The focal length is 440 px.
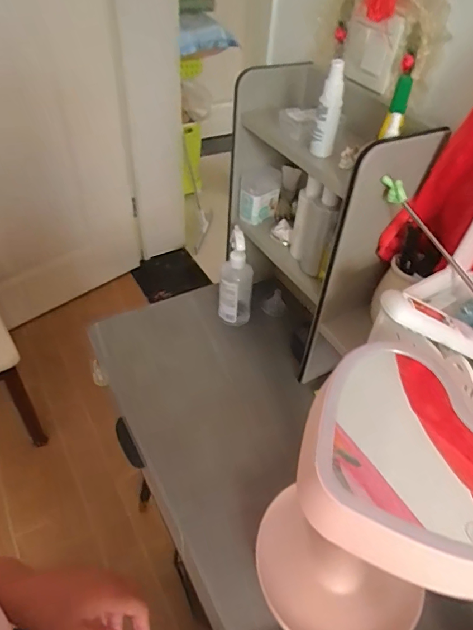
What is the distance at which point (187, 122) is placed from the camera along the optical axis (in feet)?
7.504

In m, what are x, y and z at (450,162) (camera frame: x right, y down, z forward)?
(0.241, -0.171, 0.488)

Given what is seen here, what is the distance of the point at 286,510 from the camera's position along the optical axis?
54.2cm

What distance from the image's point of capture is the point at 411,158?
1.594ft

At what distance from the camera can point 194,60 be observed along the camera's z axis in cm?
196.6

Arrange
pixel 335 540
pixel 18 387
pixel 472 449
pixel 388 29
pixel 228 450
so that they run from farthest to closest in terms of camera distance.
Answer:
pixel 18 387 > pixel 228 450 > pixel 472 449 > pixel 388 29 > pixel 335 540

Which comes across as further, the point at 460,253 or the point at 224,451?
the point at 224,451

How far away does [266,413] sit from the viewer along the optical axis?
75.9 cm

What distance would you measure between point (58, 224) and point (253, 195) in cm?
121.7

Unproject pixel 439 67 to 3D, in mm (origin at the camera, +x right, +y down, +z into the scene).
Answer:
(235, -286, 504)

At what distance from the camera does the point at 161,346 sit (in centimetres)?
81.8

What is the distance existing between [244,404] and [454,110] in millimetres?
541

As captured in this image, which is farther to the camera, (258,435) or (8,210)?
(8,210)

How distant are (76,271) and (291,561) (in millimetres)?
1515

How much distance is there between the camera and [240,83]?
608 millimetres

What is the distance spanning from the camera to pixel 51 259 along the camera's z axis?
1685 millimetres

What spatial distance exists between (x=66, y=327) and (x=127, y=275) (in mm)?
395

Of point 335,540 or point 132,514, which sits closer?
point 335,540

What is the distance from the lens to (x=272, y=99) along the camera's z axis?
0.661 m

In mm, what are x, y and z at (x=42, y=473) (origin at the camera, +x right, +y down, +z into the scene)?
(-627, 513, 1439)

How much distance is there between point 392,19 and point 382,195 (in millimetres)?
230

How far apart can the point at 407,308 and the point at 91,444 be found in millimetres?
1367

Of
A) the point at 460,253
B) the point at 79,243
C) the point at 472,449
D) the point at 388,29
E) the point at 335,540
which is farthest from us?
the point at 79,243
